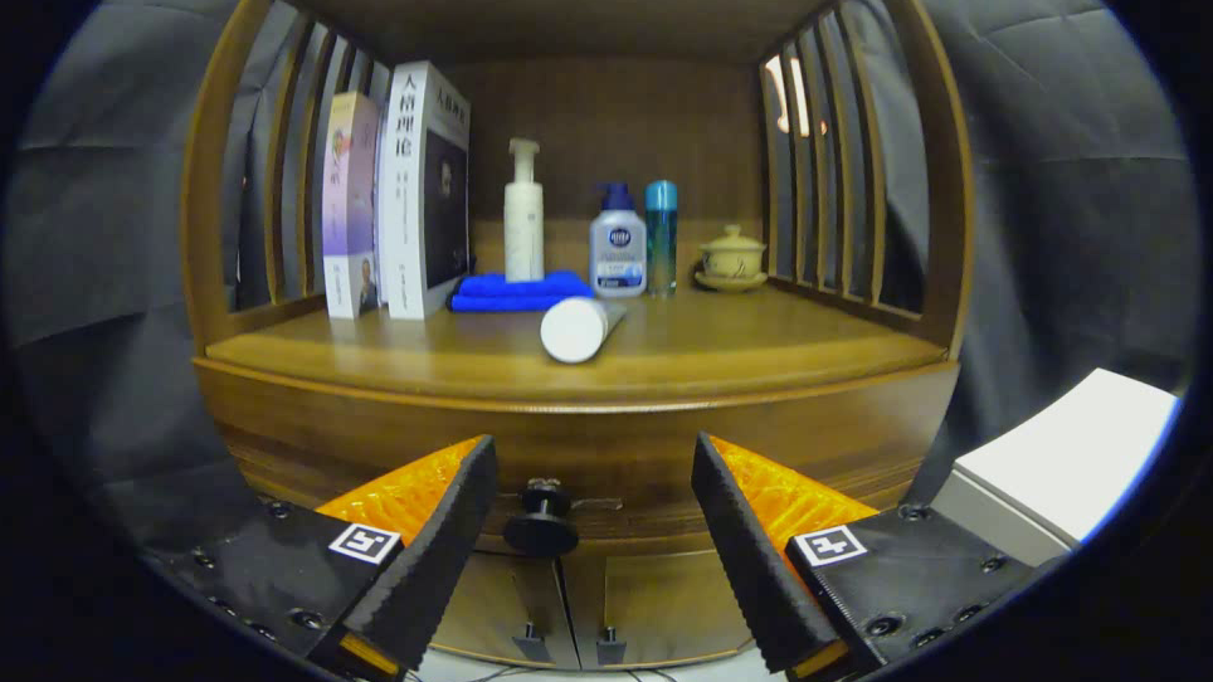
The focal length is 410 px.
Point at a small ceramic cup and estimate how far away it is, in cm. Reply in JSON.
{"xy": [732, 256], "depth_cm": 44.5}
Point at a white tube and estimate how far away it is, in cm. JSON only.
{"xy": [576, 325], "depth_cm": 23.2}
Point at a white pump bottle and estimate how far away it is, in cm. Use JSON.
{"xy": [526, 203], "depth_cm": 42.2}
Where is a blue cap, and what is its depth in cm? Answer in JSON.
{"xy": [661, 193], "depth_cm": 43.0}
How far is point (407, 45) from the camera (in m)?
0.401
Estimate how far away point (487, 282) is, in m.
0.386
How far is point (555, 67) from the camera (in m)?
0.497
